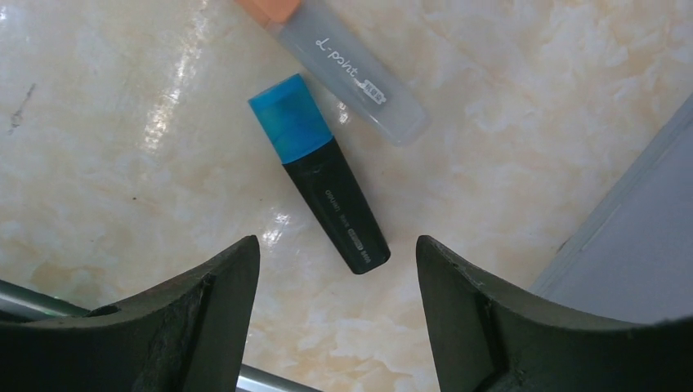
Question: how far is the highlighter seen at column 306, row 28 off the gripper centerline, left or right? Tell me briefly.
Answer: About 12mm to the left.

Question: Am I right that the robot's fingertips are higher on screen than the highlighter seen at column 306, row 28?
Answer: No.

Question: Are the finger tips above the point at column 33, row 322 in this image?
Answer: Yes.

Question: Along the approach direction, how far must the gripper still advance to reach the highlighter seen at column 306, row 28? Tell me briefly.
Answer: 67mm more.

